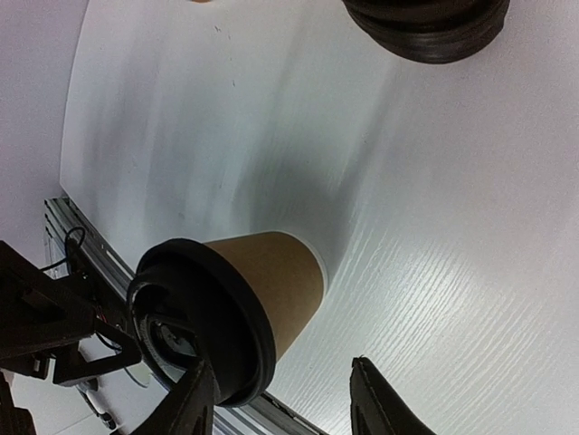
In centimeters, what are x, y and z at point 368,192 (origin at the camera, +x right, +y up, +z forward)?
(5.0, 1.5, 17.6)

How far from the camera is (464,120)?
0.456 ft

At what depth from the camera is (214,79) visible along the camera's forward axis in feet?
0.728

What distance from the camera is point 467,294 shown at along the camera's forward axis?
153mm

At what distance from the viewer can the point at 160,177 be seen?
0.909 ft

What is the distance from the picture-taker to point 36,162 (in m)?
0.399

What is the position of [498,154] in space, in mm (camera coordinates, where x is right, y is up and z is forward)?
(111, 33, 132)

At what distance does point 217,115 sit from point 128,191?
0.158 metres

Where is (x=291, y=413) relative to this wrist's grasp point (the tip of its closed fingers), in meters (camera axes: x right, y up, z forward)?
(0.009, -0.138, 0.169)

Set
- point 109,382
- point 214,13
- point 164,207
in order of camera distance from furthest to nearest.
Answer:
point 109,382
point 164,207
point 214,13

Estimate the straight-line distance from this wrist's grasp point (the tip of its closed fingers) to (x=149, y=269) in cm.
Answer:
7.6

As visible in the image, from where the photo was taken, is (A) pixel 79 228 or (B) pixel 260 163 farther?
(A) pixel 79 228

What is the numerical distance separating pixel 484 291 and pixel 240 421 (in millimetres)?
257

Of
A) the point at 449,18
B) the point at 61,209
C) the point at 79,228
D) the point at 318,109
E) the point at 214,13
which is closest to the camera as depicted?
the point at 449,18

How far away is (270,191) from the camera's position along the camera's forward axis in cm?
21.2

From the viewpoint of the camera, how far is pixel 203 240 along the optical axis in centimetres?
25.8

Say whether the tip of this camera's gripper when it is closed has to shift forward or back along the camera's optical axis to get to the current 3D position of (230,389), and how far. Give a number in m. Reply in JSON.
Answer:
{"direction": "forward", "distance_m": 0.022}

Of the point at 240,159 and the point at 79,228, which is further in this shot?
the point at 79,228

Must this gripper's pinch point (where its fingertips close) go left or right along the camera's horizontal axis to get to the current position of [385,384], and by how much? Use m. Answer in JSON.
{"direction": "right", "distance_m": 0.029}

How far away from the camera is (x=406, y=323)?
0.576 feet

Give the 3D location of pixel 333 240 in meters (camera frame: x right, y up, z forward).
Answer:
(0.032, -0.014, 0.193)

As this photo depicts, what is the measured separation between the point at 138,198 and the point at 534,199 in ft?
1.096

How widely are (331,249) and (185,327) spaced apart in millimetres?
108

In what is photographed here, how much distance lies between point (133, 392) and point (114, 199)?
32.8 cm

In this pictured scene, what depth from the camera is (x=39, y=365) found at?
0.532 ft

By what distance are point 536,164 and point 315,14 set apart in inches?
6.23

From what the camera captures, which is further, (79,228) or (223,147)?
(79,228)
